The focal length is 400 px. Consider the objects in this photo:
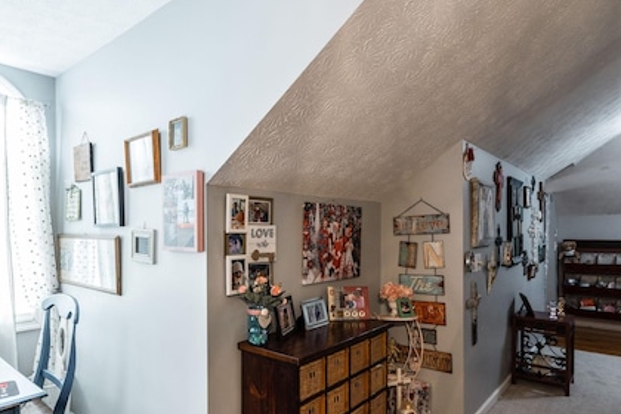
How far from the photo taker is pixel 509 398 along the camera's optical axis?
362 cm

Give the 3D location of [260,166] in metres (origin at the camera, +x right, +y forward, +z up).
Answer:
(-0.25, 1.98, 0.19)

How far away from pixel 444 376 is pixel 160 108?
260 centimetres

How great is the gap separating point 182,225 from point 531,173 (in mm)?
4340

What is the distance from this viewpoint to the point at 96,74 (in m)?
2.59

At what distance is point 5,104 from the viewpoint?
2.67m

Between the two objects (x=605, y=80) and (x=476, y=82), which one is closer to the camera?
(x=476, y=82)

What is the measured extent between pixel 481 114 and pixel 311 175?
1245 mm

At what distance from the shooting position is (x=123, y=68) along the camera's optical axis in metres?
2.39

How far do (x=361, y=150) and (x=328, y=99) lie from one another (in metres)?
0.59

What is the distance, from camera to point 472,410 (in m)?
3.01

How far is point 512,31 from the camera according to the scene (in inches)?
82.9

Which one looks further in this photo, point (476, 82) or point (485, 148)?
point (485, 148)

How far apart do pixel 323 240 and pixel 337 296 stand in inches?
14.5

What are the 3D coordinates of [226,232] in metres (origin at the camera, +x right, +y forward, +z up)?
(-0.42, 1.94, -0.13)

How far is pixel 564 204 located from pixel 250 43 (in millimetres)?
6400

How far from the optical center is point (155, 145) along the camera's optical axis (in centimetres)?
212

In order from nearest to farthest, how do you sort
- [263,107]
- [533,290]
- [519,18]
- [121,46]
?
[263,107] < [519,18] < [121,46] < [533,290]

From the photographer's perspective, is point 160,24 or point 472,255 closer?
point 160,24

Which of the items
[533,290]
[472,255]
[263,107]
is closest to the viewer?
[263,107]

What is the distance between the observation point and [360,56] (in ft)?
5.57

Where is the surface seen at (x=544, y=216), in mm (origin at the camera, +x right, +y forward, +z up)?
(3123, 5920, -161)

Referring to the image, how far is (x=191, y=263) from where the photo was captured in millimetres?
1931
